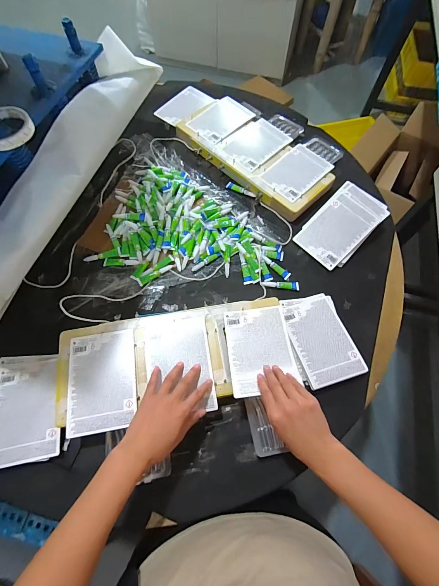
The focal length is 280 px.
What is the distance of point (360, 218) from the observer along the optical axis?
651 mm

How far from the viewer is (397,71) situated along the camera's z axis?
6.603 feet

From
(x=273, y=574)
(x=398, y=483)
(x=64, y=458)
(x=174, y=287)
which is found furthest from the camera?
(x=398, y=483)

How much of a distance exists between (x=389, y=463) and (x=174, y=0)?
2.978 m

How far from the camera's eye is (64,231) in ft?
2.164

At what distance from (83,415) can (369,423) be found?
3.925ft

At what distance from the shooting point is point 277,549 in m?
0.345

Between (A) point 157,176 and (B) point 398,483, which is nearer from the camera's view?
(A) point 157,176

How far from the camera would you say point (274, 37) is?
195.5 cm

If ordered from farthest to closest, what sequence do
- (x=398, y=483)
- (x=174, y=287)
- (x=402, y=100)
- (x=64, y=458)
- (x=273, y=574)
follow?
(x=402, y=100) → (x=398, y=483) → (x=174, y=287) → (x=64, y=458) → (x=273, y=574)

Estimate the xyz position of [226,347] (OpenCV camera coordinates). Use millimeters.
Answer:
(13, 101, 522)

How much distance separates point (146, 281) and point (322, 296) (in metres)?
0.385

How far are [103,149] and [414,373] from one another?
1536 mm

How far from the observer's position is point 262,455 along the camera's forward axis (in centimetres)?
47.5

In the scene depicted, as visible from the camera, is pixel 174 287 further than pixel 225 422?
Yes

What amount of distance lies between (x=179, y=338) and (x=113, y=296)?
0.614ft

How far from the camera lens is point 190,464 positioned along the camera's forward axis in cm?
48.4

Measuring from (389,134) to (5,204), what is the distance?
1.605 m

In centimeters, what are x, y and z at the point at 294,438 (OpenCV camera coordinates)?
(10.4, 20.2, 39.1)

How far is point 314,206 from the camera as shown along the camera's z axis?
689 mm

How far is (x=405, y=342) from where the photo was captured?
1314mm

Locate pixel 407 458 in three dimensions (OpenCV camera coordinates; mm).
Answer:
(785, 691, 1179)
